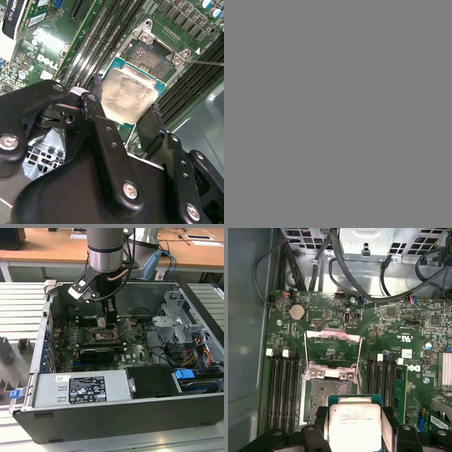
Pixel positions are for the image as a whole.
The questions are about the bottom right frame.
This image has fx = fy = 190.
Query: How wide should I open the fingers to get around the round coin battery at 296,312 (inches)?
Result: I'd put it at 0.9 inches.
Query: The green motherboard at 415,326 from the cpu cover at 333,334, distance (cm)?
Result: About 10.7 centimetres.
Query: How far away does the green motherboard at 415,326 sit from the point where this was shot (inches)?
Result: I'd estimate 9.5 inches.
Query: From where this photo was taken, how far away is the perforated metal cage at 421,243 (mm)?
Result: Its depth is about 228 millimetres.
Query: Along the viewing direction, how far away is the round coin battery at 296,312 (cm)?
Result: Looks like 23.9 centimetres.
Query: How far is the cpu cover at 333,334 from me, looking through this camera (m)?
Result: Estimated at 0.241 metres.
